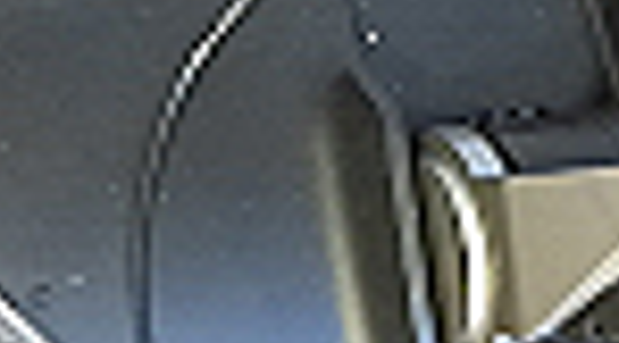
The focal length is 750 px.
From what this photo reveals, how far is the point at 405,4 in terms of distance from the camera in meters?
0.485

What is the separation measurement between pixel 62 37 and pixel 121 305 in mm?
136

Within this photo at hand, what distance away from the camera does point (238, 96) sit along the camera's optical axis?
16.53 inches

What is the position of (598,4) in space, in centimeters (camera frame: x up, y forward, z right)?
(11.7, 51.1, 20.0)

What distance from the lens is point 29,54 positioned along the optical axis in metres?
0.401

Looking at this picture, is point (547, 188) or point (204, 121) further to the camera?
point (204, 121)

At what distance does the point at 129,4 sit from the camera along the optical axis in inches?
16.38

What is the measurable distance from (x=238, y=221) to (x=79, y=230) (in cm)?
7.7

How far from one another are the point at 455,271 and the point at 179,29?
0.193 m

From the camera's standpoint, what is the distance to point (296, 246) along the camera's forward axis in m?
0.410

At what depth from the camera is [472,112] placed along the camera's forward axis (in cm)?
47.5

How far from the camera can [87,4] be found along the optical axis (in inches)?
16.21

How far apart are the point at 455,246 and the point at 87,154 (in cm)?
18.8

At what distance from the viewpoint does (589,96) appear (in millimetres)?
498

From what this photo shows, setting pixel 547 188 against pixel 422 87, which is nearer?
pixel 547 188

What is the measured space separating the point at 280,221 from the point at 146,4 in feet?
0.431

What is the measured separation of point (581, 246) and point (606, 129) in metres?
0.117

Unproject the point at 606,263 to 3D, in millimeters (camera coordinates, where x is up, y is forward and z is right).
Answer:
(-35, 273, 113)

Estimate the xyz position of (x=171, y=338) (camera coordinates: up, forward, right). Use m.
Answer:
(-0.085, 0.389, -0.069)

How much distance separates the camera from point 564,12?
510 millimetres
